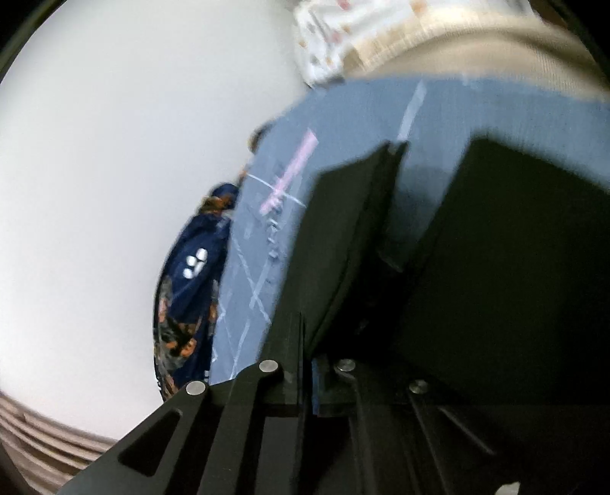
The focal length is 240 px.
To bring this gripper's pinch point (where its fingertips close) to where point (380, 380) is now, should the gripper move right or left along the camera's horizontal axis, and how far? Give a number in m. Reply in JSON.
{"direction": "right", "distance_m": 0.024}

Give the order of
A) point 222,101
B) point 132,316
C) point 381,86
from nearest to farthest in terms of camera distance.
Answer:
point 381,86 < point 222,101 < point 132,316

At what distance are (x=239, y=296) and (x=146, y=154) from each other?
1.416ft

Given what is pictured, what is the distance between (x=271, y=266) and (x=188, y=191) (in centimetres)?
41.4

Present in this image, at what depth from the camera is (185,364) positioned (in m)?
0.47

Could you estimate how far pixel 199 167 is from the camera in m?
0.49

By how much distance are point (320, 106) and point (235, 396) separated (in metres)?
0.23

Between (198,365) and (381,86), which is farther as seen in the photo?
(198,365)

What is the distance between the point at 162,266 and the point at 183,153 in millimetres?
289

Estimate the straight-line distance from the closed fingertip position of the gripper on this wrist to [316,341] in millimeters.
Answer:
41

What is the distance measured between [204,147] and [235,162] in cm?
8.7

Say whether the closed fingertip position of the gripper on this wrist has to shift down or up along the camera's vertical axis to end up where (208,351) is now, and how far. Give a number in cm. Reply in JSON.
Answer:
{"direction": "down", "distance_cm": 18.3}

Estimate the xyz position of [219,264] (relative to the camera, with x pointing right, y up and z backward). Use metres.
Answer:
(-0.176, -0.012, -0.467)

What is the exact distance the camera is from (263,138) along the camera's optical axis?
0.40 metres

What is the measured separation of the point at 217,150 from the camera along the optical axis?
0.49 metres

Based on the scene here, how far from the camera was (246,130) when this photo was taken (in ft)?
1.62

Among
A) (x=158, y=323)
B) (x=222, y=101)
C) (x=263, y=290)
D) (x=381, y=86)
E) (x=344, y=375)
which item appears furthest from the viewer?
(x=158, y=323)

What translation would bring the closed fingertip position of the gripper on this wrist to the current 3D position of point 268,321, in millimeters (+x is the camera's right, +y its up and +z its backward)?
(-33, -20, -75)

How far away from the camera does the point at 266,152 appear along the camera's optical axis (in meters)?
0.34

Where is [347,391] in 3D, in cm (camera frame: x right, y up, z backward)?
(1.4, -4.2, -6.5)

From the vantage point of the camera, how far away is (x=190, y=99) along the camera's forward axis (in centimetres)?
41.1

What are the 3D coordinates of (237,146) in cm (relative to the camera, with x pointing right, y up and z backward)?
(-16.1, 27.1, -50.4)

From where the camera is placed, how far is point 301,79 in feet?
1.58

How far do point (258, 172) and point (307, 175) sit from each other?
0.671 feet

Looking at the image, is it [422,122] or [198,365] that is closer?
[422,122]

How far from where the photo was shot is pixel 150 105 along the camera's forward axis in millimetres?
375

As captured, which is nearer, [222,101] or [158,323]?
[222,101]
